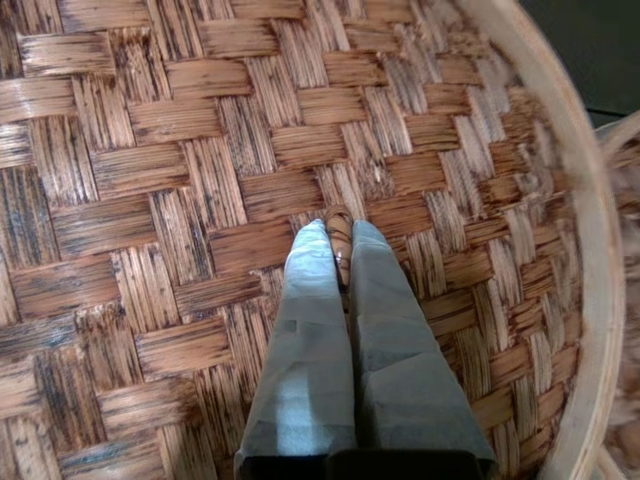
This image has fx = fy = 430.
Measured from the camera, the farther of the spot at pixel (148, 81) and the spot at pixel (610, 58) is the spot at pixel (610, 58).
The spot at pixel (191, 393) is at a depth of 14.7 centimeters.
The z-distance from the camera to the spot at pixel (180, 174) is 15.3 centimeters.
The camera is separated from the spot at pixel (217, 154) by 15.8 centimeters.
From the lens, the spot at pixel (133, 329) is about 14.3 centimeters away.
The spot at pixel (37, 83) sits 14.2 centimeters from the camera.
